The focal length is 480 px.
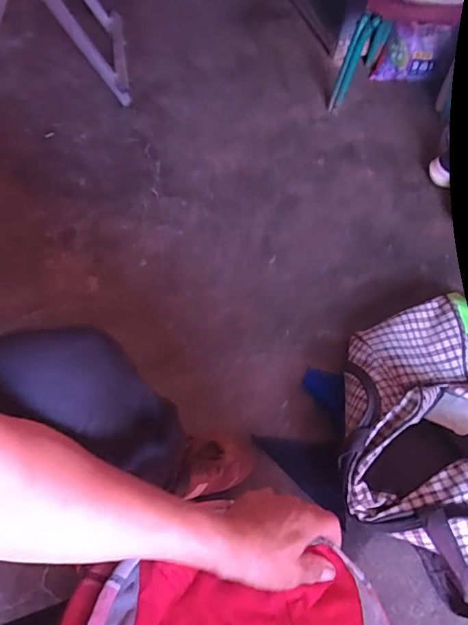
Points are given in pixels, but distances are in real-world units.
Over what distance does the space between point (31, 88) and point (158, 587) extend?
3.736 ft

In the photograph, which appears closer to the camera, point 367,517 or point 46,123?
point 367,517

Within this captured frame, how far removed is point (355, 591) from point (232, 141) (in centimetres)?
96.6

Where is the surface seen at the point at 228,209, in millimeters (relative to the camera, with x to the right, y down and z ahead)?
(-11, -222, 1028)

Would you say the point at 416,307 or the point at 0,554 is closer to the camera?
the point at 0,554

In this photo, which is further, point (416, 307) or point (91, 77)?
point (91, 77)

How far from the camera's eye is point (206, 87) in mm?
1174

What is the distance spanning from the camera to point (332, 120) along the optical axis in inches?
46.53

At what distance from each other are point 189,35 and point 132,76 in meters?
0.203

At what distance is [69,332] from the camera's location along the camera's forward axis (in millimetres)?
355

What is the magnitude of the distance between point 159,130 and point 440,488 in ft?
3.149

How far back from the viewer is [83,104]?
116.8 cm

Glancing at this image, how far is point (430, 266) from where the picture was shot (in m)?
1.010

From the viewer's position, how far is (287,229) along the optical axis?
1028 millimetres

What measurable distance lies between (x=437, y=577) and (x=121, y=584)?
488 mm

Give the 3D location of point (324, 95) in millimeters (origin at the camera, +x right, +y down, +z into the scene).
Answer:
(231, -551, 1214)

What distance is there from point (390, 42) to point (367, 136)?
0.878 ft

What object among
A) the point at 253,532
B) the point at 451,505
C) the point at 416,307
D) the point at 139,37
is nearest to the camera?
the point at 253,532

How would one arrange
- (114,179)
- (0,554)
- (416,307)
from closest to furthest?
(0,554)
(416,307)
(114,179)

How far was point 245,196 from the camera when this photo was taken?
105.7 centimetres

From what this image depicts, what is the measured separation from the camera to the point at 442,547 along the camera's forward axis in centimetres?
61.9

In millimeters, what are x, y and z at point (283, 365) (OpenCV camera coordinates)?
(88, 94, 849)

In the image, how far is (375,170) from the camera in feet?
3.751
